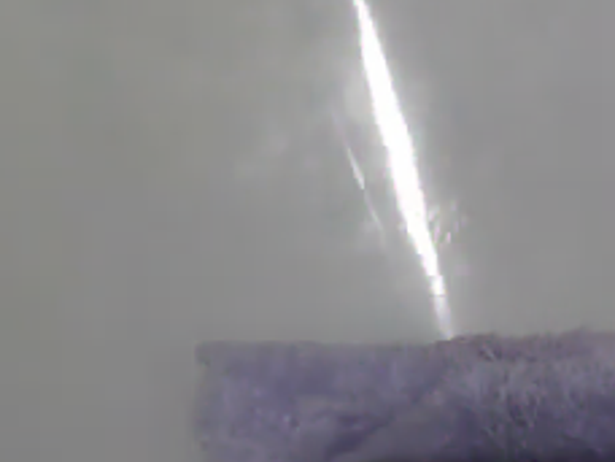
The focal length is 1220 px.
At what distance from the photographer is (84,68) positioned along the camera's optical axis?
0.24 meters

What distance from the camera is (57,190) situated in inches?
9.26

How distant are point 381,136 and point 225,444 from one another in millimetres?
65

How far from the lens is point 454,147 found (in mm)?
232

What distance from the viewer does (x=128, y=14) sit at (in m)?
0.24

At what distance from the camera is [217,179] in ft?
0.77

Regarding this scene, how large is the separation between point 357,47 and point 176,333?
65 mm

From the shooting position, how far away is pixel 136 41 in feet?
0.78

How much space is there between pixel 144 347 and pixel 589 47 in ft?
0.34

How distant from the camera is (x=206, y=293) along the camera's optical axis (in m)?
0.23

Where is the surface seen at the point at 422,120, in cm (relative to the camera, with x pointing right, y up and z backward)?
(2.2, 2.1, -23.3)

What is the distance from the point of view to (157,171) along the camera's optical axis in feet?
0.77

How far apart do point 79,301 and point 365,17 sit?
0.08 meters

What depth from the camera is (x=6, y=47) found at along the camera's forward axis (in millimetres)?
238

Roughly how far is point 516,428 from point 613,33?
0.328 feet

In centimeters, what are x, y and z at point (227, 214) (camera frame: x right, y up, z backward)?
(-1.5, 0.3, -23.3)

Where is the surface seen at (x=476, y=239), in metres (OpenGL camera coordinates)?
(0.032, -0.002, -0.231)

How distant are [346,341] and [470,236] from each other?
0.102ft
